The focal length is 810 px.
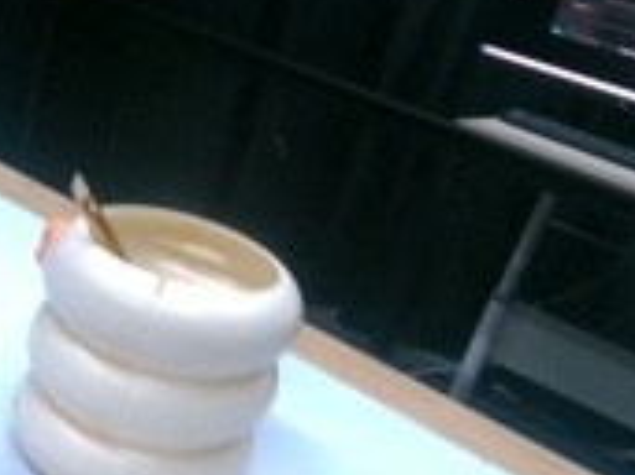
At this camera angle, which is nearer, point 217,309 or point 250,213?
point 217,309

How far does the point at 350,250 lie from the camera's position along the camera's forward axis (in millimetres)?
2288

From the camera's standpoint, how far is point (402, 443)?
17.16 inches

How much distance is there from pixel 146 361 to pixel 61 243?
0.189 ft

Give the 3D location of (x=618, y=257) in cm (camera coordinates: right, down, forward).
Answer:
(66.6, 5.0, 186.0)

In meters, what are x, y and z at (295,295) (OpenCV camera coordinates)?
(-0.009, 0.023, 0.314)

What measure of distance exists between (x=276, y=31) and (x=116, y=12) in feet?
1.170

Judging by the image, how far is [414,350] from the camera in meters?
2.253

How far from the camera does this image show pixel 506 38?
1682 millimetres

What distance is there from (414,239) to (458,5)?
23.71 inches

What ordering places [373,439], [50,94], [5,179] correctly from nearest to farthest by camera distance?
[373,439]
[5,179]
[50,94]

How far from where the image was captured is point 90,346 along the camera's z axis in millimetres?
287

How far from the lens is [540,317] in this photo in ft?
5.704

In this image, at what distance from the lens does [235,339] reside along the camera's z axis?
284 mm

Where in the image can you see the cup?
(154, 361)

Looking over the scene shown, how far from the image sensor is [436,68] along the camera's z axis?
7.053 feet

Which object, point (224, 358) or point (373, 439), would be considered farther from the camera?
point (373, 439)

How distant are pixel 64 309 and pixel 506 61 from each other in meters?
1.527
